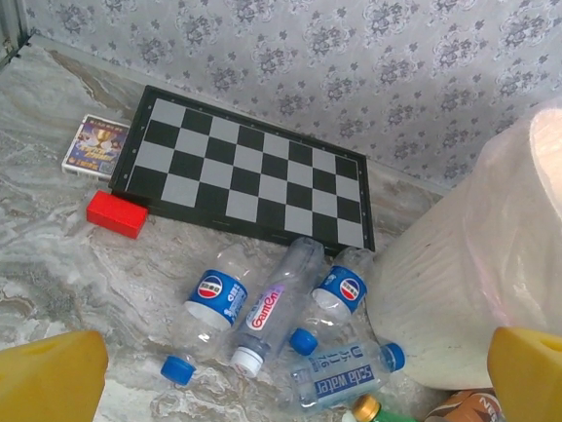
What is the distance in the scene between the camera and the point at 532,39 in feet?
1.665

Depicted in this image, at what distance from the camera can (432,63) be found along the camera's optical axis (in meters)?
0.554

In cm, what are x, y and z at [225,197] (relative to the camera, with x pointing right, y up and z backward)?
(-7.1, 1.8, -49.3)

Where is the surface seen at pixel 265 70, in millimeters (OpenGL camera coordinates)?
(-24, 220, -596)

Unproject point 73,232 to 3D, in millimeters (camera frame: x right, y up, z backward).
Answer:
(-237, -24, -441)

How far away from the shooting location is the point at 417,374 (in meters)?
0.486

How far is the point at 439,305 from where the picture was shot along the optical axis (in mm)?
403

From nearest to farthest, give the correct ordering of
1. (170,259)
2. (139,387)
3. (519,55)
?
(139,387)
(170,259)
(519,55)

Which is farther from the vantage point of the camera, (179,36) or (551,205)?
(179,36)

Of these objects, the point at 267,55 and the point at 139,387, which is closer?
the point at 139,387

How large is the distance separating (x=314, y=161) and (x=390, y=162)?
0.216m

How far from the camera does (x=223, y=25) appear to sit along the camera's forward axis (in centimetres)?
54.2

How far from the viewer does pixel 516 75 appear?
55.4 centimetres

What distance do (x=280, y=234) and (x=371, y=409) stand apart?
23.1cm

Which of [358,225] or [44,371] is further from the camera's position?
[358,225]

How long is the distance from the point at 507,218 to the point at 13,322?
47.0 centimetres

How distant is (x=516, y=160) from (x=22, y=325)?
488 mm

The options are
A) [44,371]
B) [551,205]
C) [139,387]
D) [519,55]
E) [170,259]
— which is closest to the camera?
[44,371]

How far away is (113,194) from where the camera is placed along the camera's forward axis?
450 millimetres

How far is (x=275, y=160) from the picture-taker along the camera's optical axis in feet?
1.827

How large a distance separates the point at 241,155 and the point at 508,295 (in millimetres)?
365

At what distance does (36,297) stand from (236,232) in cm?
23.3

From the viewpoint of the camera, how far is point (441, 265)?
397 millimetres
